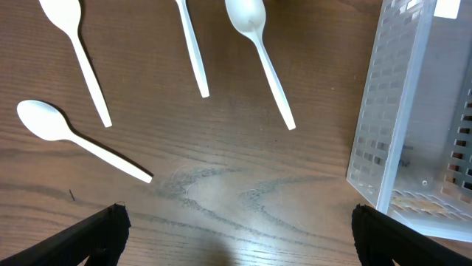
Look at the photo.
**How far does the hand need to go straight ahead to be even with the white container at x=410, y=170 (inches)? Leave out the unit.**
6.1

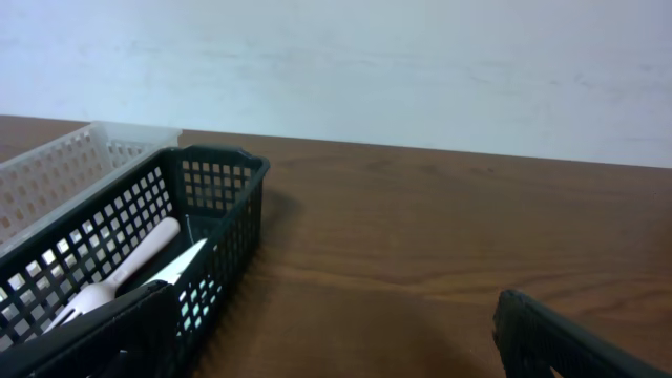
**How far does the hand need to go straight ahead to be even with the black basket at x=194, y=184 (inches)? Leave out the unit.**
10.9

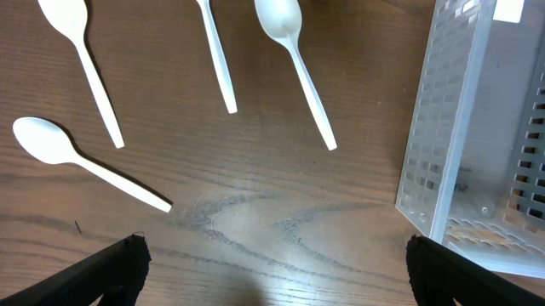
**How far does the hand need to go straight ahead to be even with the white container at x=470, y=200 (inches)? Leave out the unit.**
6.1

